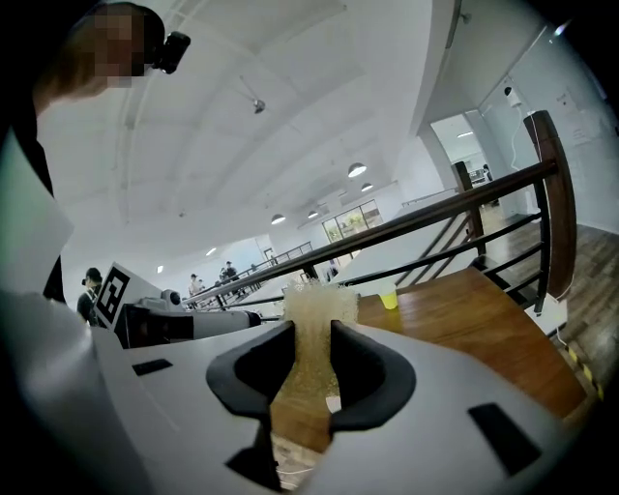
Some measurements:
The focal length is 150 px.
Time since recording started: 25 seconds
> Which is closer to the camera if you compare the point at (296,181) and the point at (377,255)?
point at (377,255)
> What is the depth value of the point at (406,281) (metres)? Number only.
1.91
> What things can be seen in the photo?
Gripper, yellowish sponge, yellow cup, wooden table, railing, people, ceiling lights.
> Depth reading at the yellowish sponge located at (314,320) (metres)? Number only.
0.11
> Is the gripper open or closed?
Closed around an object.
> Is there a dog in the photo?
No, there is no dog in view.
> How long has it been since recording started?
It has been 25 seconds since recording started.
